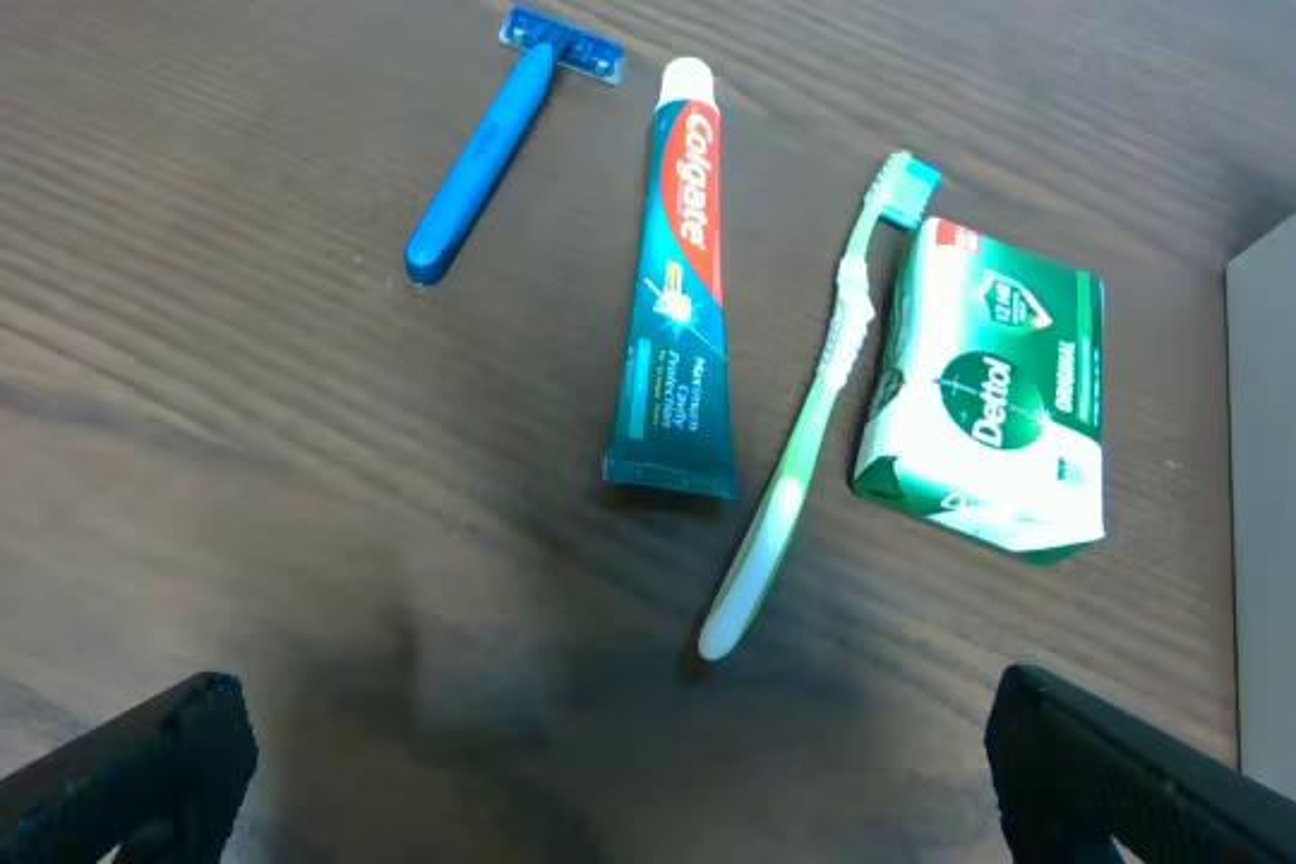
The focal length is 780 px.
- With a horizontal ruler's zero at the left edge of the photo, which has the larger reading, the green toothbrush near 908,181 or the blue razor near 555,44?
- the green toothbrush
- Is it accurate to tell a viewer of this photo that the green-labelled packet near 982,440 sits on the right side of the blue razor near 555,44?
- yes
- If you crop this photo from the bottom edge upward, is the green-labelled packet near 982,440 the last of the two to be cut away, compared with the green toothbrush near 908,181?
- no
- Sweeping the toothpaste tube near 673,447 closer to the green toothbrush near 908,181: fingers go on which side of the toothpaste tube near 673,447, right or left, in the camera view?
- left
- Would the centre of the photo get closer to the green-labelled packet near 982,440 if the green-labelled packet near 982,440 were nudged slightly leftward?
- yes
